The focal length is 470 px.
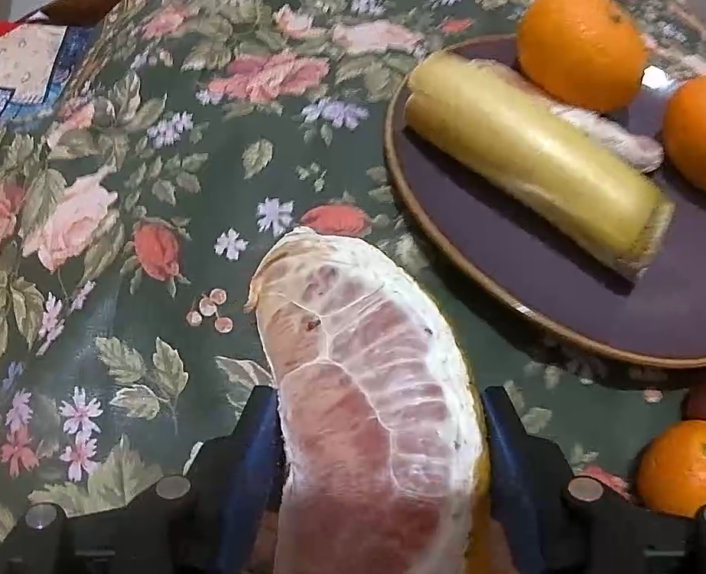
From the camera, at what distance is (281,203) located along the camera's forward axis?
169 mm

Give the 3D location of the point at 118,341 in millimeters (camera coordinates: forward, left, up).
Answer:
(130, 71, -17)

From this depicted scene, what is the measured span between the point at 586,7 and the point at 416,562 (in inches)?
8.62

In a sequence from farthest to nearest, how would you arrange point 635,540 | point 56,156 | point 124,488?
1. point 56,156
2. point 124,488
3. point 635,540

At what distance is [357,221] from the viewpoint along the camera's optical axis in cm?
16.5

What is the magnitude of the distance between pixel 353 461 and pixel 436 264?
0.08 metres

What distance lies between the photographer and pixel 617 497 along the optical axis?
69 millimetres

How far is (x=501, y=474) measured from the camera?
3.52 inches

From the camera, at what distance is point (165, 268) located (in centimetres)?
14.5

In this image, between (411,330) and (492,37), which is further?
(492,37)

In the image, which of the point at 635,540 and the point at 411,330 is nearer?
the point at 635,540

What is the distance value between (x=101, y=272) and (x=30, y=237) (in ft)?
0.16

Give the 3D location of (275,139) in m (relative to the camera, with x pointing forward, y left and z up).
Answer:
(0.186, 0.032, 0.060)

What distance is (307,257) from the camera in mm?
128

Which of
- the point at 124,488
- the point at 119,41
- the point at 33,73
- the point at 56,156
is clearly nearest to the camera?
the point at 124,488

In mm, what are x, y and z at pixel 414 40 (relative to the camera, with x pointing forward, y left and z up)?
(253, -35, 148)

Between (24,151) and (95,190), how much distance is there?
93mm

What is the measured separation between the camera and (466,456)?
0.312 feet

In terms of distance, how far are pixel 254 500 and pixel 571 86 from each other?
198mm

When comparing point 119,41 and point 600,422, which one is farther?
point 119,41

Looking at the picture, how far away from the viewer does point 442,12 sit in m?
0.28

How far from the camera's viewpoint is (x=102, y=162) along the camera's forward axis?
17.6 cm

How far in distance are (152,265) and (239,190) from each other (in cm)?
4.6
